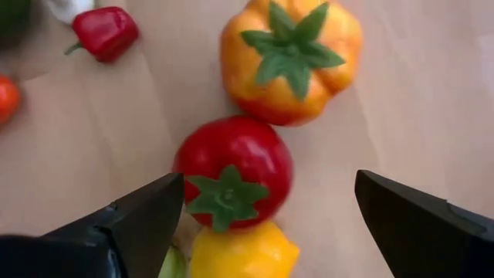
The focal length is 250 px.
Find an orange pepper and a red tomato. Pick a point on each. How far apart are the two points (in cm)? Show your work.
Orange pepper: at (289, 57), depth ~ 12.5 cm
Red tomato: at (231, 174), depth ~ 12.9 cm
Difference across the image ~ 6.6 cm
Depth difference = 12.9 - 12.5 = 0.4 cm
Straight-line distance = sqrt(difference across the image**2 + depth difference**2) = sqrt(6.6**2 + 0.4**2) = 6.6 cm
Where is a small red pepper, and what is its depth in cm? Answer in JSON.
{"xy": [104, 32], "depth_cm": 15.8}
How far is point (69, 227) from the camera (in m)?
0.060
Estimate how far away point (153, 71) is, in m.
0.182
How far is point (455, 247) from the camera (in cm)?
6.3
